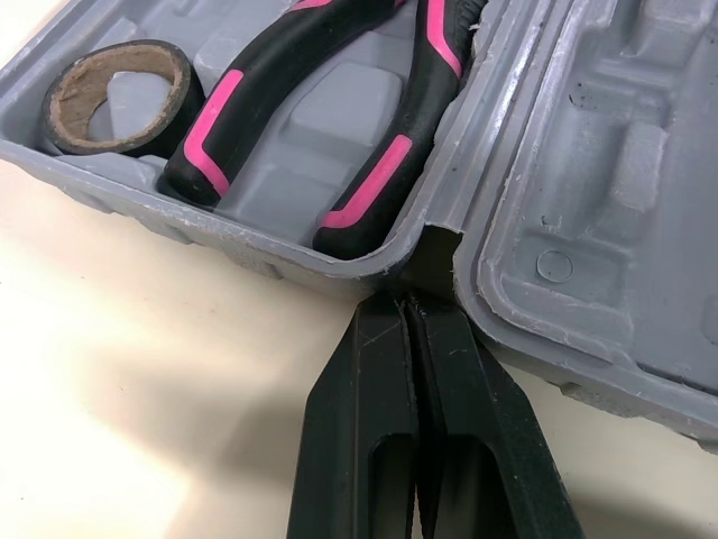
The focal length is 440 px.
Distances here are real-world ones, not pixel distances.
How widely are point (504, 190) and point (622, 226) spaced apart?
0.099 feet

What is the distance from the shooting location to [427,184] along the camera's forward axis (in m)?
0.09

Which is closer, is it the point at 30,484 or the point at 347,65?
the point at 30,484

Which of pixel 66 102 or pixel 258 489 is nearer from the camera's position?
pixel 258 489

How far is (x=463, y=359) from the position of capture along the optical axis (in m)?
0.07

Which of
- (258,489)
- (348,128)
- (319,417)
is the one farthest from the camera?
(348,128)

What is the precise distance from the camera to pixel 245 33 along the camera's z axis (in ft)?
0.41

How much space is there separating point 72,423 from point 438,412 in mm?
84

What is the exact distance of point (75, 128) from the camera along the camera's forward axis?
115 mm

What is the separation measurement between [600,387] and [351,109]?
0.272 feet

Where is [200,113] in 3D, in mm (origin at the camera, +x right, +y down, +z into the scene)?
(-37, -36, 103)

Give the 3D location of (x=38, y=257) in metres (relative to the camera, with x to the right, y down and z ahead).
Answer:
(-0.081, -0.003, 0.110)

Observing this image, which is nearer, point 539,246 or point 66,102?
point 539,246

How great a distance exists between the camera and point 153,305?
0.10 metres

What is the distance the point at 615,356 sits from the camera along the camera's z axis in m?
0.07

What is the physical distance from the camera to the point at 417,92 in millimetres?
101

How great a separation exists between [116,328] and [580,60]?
132mm

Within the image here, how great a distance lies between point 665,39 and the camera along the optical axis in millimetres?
114

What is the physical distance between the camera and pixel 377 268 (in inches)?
3.13

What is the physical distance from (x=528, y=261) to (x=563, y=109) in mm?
43

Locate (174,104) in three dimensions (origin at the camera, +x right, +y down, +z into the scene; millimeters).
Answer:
(-46, -41, 110)

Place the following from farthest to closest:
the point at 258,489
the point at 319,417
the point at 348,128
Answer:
the point at 348,128 → the point at 258,489 → the point at 319,417

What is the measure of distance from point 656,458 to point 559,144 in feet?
0.23
